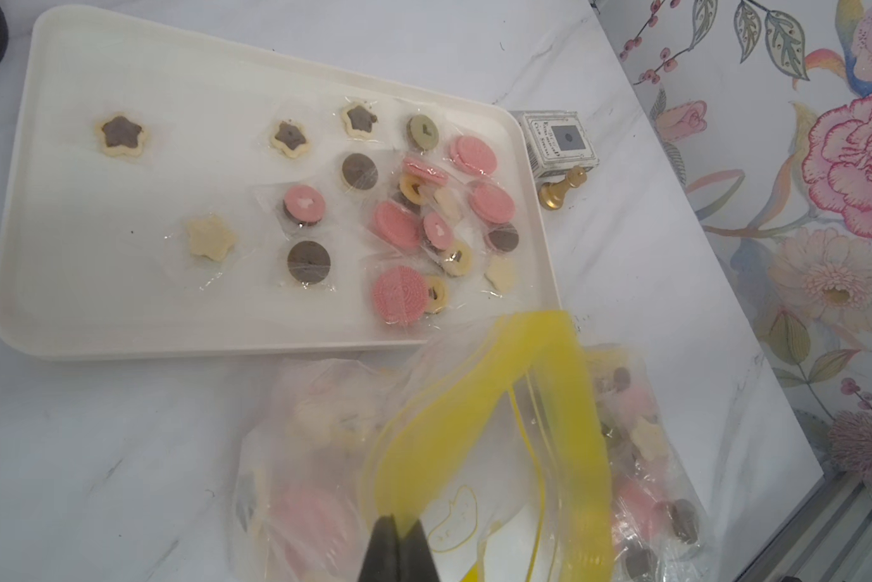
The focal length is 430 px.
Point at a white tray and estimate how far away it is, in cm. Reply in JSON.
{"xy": [87, 297], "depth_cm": 25.2}
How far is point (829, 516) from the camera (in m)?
0.48
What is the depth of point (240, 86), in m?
0.33
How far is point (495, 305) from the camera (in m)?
0.37
